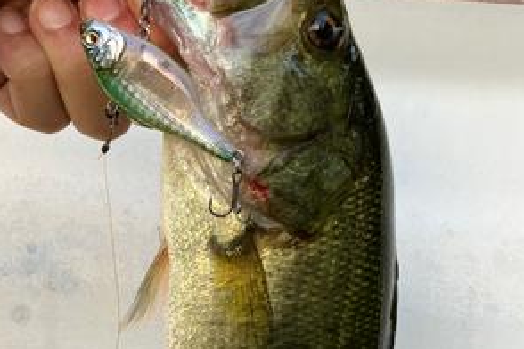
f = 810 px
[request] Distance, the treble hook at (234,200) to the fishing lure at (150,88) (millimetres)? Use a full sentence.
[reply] A straight line from the treble hook at (234,200) to the fishing lure at (150,88) would be 44 millimetres long.
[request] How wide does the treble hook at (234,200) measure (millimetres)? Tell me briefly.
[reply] The treble hook at (234,200) is approximately 14 millimetres in width.
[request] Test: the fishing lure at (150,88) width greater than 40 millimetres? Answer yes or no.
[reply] no
